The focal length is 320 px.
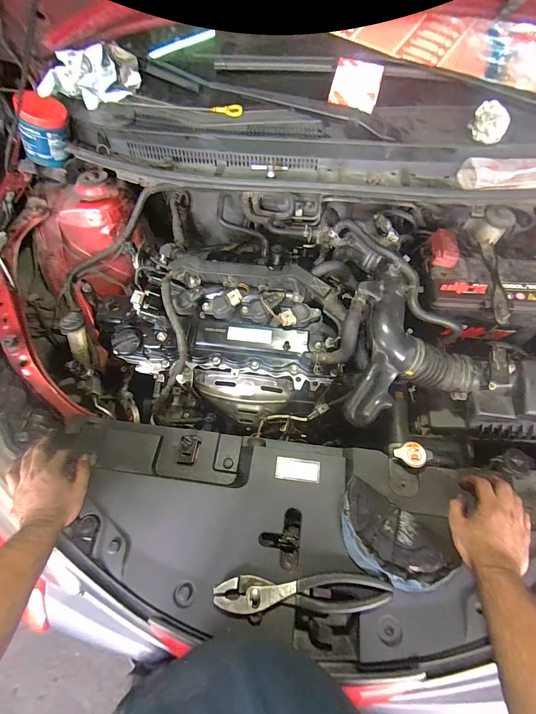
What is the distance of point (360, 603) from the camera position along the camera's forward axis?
1.507ft

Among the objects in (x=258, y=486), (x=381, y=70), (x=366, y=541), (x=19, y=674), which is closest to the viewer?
(x=366, y=541)

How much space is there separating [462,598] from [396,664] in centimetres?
12.5

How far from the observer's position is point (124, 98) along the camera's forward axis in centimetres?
75.0

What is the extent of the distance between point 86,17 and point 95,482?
0.855 m

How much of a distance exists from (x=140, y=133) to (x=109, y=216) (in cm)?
20.7

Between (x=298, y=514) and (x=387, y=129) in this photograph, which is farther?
(x=387, y=129)

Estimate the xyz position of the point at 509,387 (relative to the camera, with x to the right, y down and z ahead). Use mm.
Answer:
(417, 53, 561)

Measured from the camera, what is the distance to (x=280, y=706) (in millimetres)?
263

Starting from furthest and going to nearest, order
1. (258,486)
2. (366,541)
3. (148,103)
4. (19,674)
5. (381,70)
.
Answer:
(19,674), (148,103), (381,70), (258,486), (366,541)

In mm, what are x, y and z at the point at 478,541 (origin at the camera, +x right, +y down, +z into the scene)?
(288, 253, 446)

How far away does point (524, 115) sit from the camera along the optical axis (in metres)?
0.634

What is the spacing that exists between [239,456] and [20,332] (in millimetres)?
493

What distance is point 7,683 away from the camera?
1.068m

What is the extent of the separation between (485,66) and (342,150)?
315 mm

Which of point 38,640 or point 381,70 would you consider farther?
point 38,640

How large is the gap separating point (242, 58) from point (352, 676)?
1083mm

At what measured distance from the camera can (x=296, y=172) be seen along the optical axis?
2.197 feet

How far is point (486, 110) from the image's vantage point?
0.604 meters

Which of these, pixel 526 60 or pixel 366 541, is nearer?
pixel 366 541

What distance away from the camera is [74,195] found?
769mm

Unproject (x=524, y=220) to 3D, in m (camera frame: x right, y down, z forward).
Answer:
(0.569, -0.303, 0.720)

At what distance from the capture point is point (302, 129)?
0.664 meters
